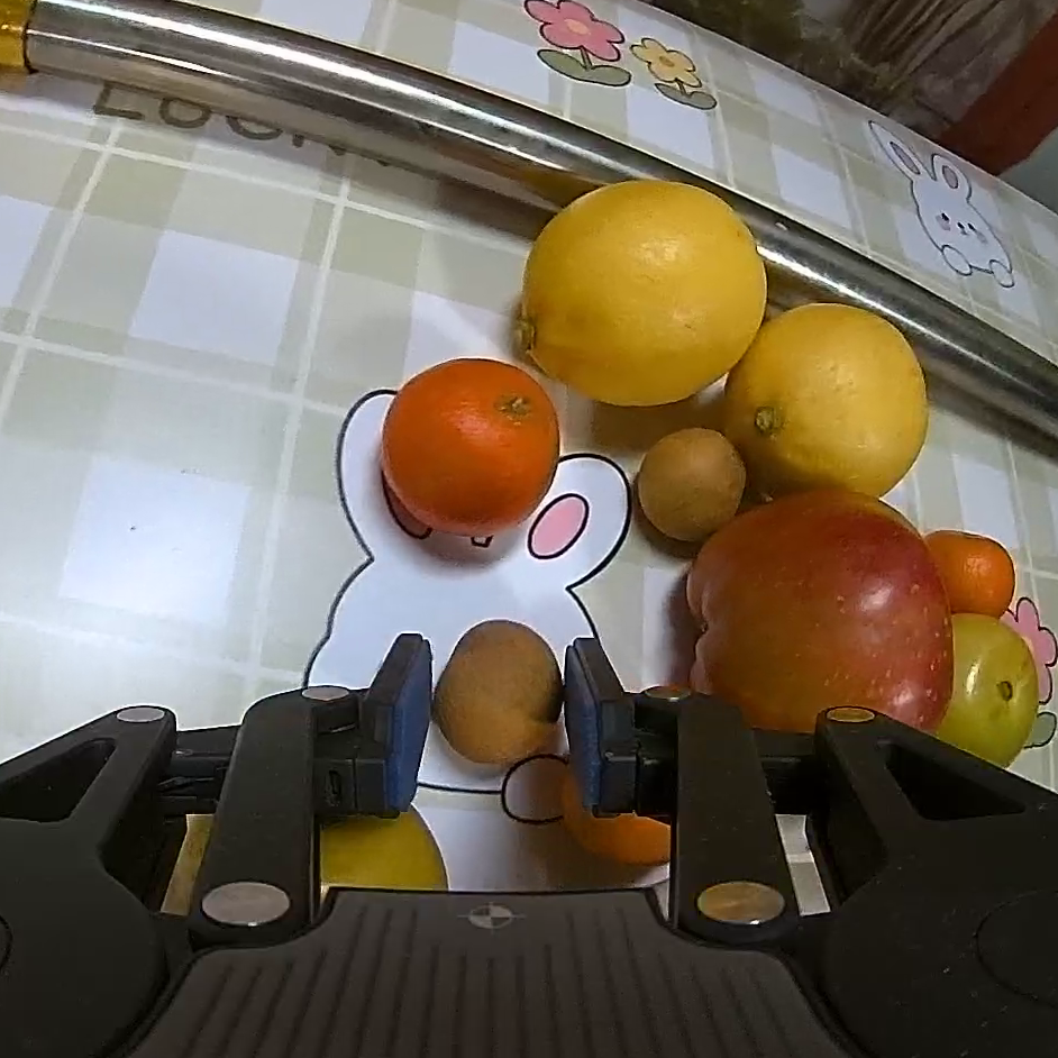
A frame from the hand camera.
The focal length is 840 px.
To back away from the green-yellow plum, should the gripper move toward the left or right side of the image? left
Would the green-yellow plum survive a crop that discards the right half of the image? no
